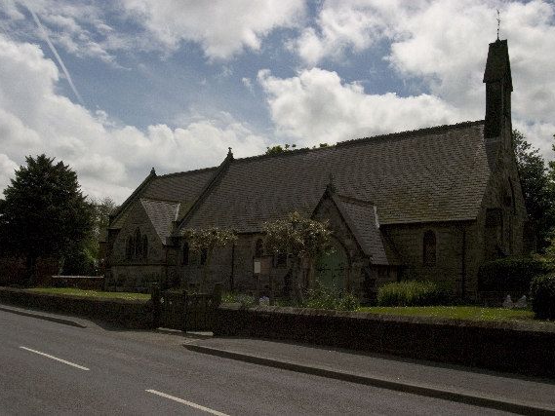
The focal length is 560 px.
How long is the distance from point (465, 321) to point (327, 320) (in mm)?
3956

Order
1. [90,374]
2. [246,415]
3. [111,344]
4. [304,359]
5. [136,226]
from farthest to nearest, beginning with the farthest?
[136,226], [111,344], [304,359], [90,374], [246,415]

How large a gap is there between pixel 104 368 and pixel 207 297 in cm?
749

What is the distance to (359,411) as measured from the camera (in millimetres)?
7892

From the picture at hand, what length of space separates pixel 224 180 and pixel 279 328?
1134 inches

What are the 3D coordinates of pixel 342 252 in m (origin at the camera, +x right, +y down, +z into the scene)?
(3.25, 2.23, 27.91)

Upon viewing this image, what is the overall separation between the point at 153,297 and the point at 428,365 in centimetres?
1193

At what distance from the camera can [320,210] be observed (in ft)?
91.4

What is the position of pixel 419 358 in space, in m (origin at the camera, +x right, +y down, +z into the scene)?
(3.17, 3.34, 12.49)

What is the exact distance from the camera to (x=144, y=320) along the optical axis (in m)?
21.0

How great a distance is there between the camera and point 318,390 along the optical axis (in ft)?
31.1

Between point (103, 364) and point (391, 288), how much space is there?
1596cm

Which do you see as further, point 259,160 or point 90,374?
point 259,160

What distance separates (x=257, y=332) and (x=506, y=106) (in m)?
23.9

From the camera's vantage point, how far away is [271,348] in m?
14.2

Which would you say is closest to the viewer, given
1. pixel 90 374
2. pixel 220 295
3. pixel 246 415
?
pixel 246 415

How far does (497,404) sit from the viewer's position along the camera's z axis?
8.52 m

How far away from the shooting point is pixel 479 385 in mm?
9777

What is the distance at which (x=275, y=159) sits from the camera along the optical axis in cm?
4250

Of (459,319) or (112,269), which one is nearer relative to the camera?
(459,319)

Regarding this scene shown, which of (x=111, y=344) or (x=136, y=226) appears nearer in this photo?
(x=111, y=344)

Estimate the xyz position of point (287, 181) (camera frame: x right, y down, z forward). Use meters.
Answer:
(0.67, -1.80, 38.44)

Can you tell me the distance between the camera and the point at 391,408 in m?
8.18
